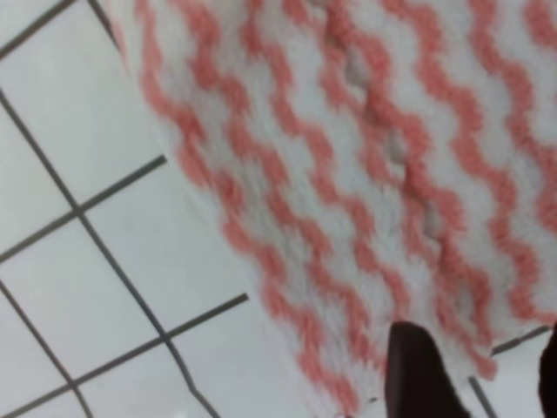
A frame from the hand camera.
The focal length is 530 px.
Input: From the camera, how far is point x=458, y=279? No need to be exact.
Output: 16 cm
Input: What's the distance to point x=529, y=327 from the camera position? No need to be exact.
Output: 16 cm
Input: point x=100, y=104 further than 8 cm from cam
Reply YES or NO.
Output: YES
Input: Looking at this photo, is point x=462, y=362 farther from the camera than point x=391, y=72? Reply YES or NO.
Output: YES
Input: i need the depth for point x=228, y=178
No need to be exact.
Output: 15 cm
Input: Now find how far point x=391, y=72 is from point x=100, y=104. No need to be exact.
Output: 9 cm
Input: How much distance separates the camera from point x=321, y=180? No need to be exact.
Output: 15 cm
